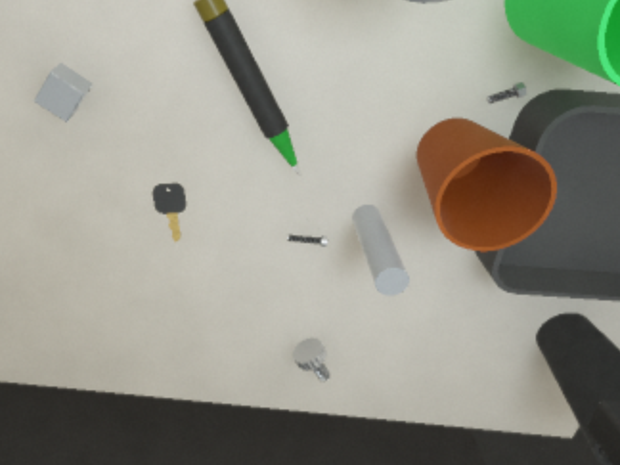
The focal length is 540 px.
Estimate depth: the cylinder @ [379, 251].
37.7 cm

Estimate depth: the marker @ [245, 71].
34.9 cm

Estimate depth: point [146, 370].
50.0 cm

